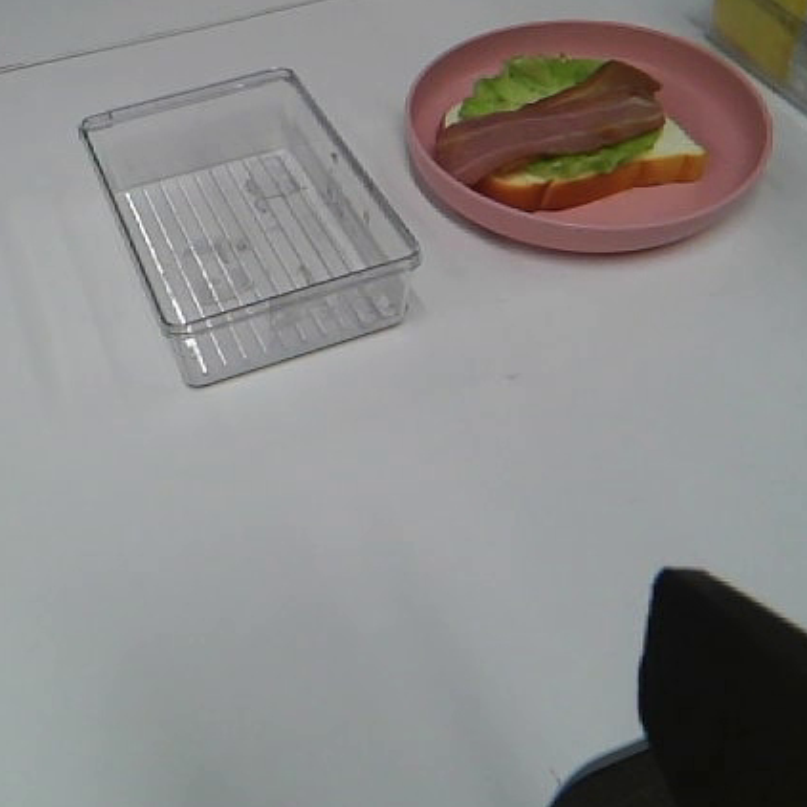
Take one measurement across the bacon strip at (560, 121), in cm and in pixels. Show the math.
Actual size ≈ 14.0 cm
Edges: (440, 164), (658, 87)
Size in the image = √((658 − 440)² + (164 − 87)²) = 231 px
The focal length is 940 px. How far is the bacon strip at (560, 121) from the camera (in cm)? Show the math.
Depth = focal length × actual size ÷ size in the image = 940 × 14.0 ÷ 231 = 57.0 cm
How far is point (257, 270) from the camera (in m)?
0.530
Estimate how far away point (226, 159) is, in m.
0.597
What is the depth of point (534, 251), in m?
0.530
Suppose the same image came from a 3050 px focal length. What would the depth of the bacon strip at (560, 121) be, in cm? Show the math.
Depth = focal length × actual size ÷ size in the image = 3050 × 14.0 ÷ 231 = 184.8 cm
